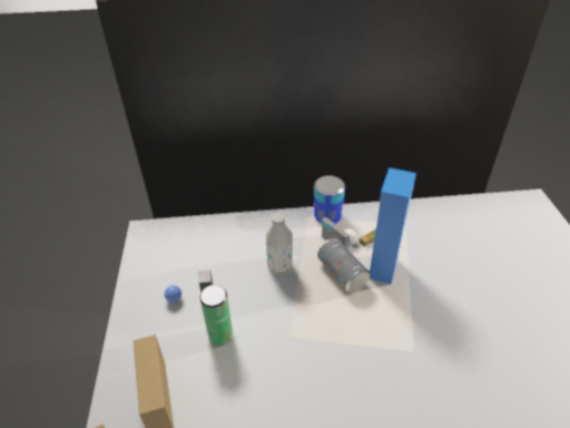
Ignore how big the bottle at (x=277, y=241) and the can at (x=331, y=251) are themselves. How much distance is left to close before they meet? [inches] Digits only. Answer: 2.2
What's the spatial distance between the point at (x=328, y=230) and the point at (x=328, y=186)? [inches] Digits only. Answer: 4.3
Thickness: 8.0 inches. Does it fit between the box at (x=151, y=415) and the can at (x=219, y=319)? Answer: Nope.
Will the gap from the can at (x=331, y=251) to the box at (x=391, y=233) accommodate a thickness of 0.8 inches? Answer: Nope.
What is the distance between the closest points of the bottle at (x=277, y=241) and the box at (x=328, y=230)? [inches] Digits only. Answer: 4.4
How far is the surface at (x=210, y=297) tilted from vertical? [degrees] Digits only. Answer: 90
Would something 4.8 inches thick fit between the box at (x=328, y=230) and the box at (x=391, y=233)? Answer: Nope.
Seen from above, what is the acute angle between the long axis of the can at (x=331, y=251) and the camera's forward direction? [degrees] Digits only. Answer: 30
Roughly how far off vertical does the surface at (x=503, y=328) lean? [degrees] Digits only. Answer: 90
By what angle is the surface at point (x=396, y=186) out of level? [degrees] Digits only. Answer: 0
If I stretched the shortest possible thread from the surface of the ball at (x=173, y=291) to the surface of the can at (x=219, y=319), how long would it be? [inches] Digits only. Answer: 4.0
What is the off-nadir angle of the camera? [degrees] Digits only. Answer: 48
